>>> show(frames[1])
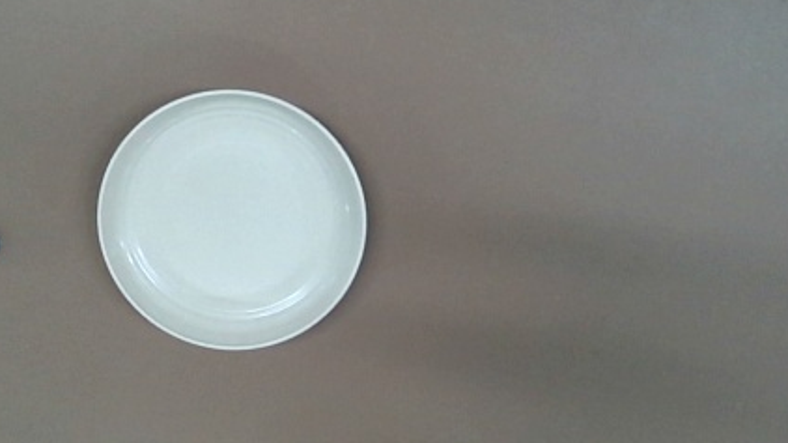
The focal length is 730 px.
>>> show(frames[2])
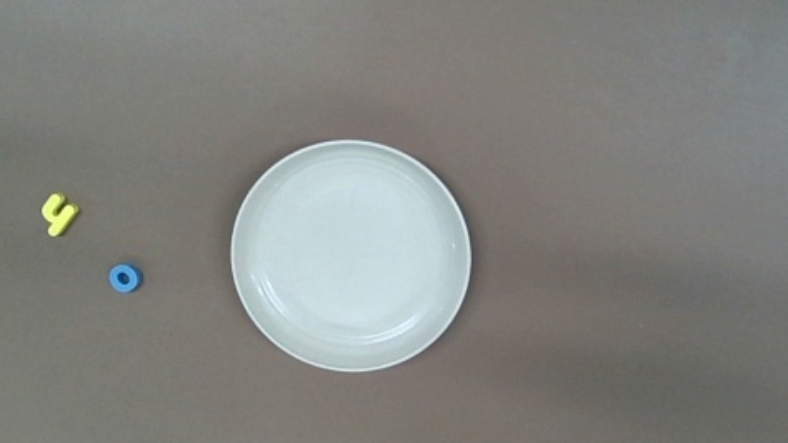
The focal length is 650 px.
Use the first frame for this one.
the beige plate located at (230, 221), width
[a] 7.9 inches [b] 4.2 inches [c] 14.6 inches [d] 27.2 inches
a
